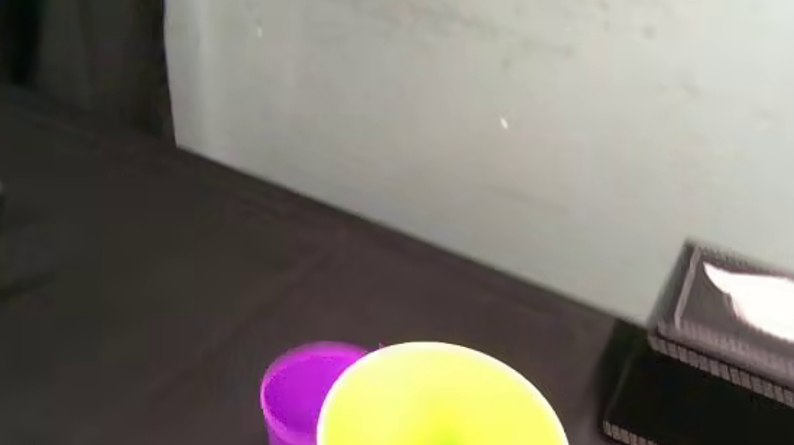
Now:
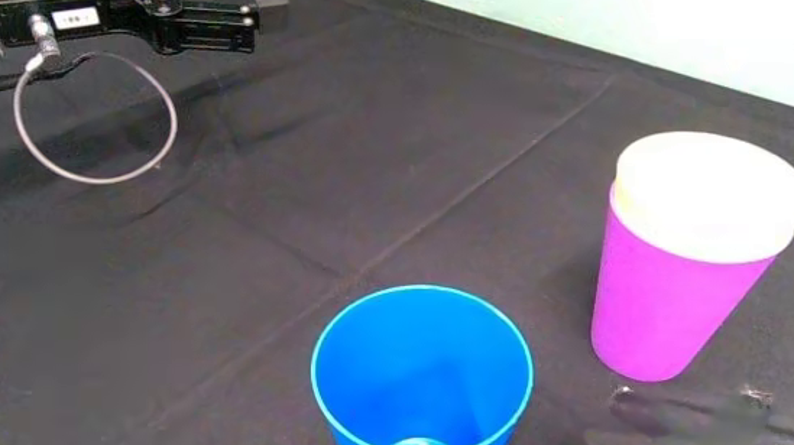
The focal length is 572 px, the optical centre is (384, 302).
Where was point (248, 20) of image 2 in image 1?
out of view
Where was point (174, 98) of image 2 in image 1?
out of view
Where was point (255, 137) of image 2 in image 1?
out of view
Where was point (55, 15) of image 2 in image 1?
out of view
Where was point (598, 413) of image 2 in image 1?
out of view
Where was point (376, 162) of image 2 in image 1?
[111, 324]
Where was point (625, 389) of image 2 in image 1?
out of view
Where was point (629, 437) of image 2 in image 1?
out of view
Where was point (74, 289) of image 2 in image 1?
out of view
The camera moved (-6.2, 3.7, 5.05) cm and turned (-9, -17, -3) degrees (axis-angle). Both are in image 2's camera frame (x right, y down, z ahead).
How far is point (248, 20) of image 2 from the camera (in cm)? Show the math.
Same point in image 1: out of view, so can't triangulate
Depth by eye ≈ 30.6 cm
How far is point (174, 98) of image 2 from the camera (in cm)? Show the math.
Same point in image 1: out of view, so can't triangulate
Depth by eye ≈ 46.6 cm
